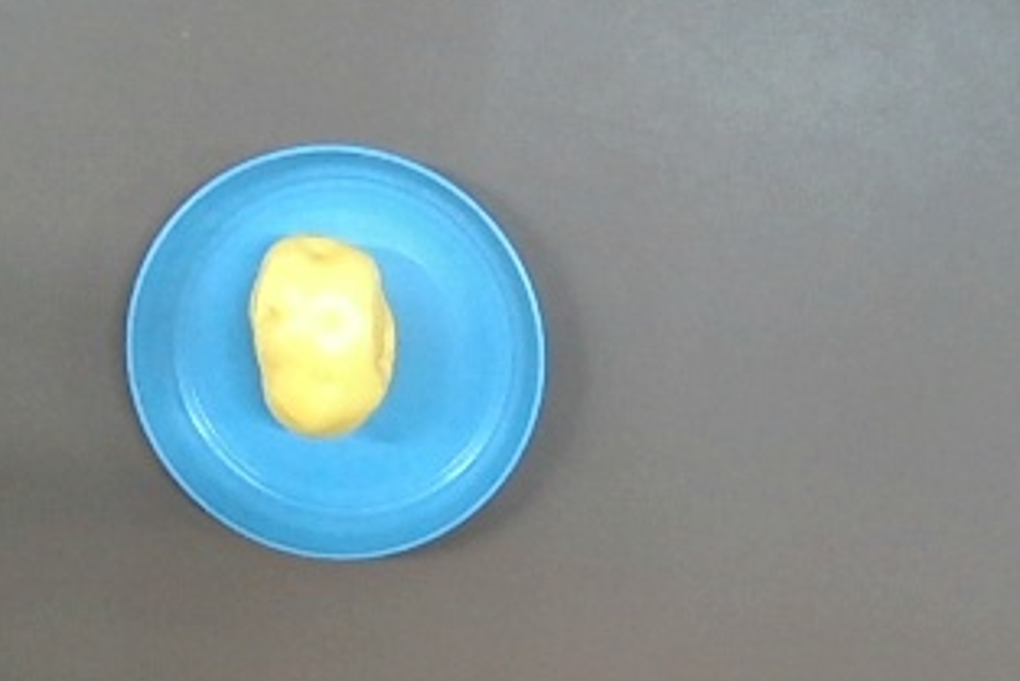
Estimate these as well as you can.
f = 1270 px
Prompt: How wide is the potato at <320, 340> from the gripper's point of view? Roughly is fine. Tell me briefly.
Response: Close to 6cm.

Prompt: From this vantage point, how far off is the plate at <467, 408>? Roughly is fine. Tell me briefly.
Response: About 61cm from the camera.

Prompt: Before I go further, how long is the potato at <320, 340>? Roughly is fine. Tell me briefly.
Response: I make the potato at <320, 340> about 9cm.

